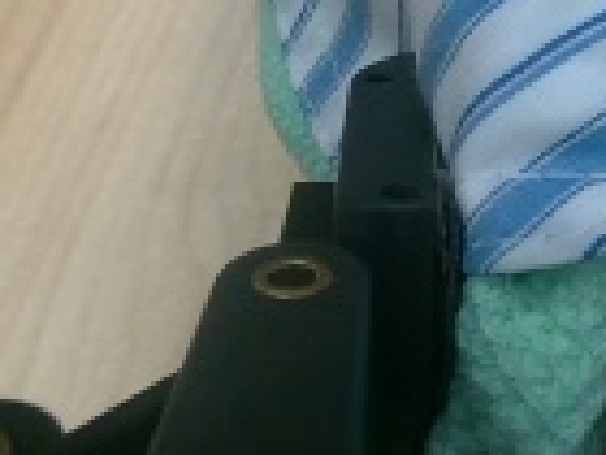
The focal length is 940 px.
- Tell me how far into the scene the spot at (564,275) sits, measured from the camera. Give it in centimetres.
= 8.2
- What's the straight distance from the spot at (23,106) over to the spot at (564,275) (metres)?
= 0.146
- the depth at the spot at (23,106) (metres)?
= 0.201
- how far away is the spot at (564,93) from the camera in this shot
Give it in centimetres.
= 7.7
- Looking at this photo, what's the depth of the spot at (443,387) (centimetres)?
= 8.6
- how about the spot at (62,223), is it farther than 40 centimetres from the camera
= no
